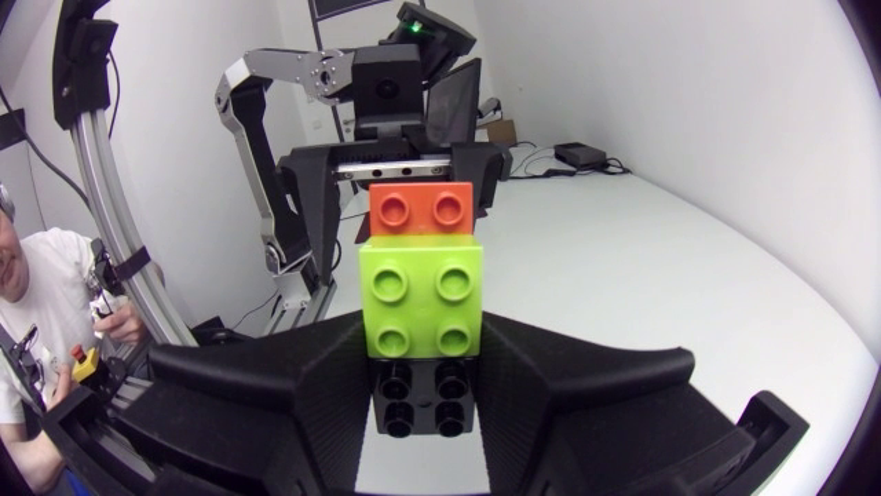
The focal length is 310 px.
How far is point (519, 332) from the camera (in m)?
0.073
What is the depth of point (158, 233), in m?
0.969
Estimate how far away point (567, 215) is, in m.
0.698
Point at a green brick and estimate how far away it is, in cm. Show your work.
Location: (420, 269)
Edge pixels: (362, 296), (481, 296)
Size in the image = 481 − 362 = 119 px
Actual size ≈ 3.3 cm
Distance from the camera = focal length × actual size / size in the image = 310 × 3.3 / 119 = 8.6 cm
